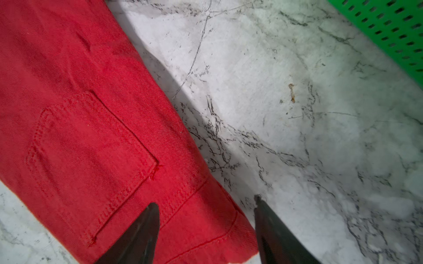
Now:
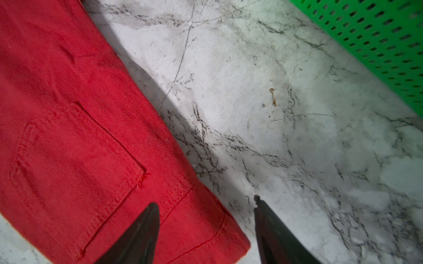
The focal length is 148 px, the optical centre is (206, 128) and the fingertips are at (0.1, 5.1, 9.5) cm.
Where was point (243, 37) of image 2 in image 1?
[263, 29]
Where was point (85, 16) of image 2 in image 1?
[102, 3]
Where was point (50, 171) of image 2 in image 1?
[64, 158]
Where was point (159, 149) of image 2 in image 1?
[173, 141]
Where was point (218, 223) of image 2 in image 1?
[230, 219]
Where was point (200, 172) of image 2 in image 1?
[212, 167]
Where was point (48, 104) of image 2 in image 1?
[64, 92]
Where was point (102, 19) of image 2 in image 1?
[118, 8]
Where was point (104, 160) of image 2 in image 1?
[116, 150]
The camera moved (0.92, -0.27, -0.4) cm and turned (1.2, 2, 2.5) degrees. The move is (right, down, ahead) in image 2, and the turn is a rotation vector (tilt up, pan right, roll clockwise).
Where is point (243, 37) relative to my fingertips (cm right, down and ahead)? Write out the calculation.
In image 1: (263, 29)
Lens distortion: small
With the camera's turn undone = (263, 29) rotated by (-1.2, -2, -2.5) degrees = (252, 32)
Disparity in x = 252 - 243 = 9 px, too small to triangulate
Depth by eye ≈ 16.2 cm
Right of the camera ≈ 4.1 cm
Down from the camera ≈ -9.3 cm
Offset = (right, down, depth) - fingertips = (4.1, -9.3, 16.2) - (0.1, 5.1, 9.5) = (4.0, -14.4, 6.7) cm
Would closing now pinch that exact spot? no
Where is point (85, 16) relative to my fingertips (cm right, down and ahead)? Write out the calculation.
In image 1: (102, 3)
Lens distortion: small
With the camera's turn undone = (102, 3) rotated by (-1.2, -2, -2.5) degrees = (91, 10)
Disparity in x = 91 - 85 = 6 px, too small to triangulate
Depth by eye ≈ 15.7 cm
Right of the camera ≈ -12.8 cm
Down from the camera ≈ -11.1 cm
Offset = (right, down, depth) - fingertips = (-12.8, -11.1, 15.7) - (0.1, 5.1, 9.5) = (-12.9, -16.2, 6.2) cm
Would closing now pinch that exact spot? no
